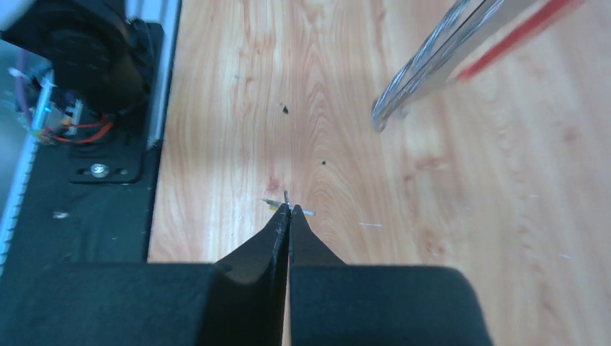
The picture puts the point at (219, 99) at a depth of 34.6 cm.
The point at (32, 241) is at a depth of 27.8 cm.
From the lens, the point at (395, 181) is about 32.7 cm away.
The segment joining the point at (32, 241) and the point at (34, 161) has a length of 8.0 cm.
The camera is separated from the point at (128, 62) by 27.8 cm.
